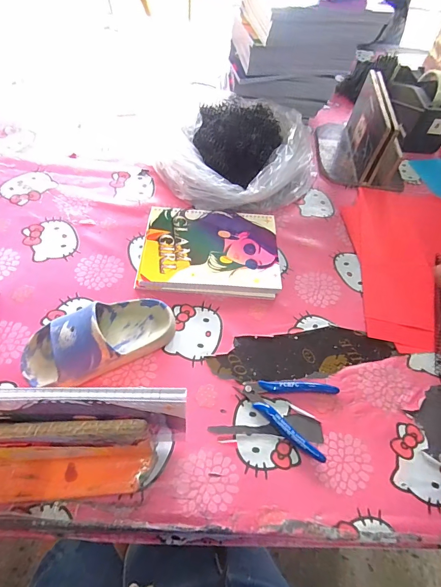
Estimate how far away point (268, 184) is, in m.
0.549
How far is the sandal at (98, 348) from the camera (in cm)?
41.0
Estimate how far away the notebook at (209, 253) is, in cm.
51.8
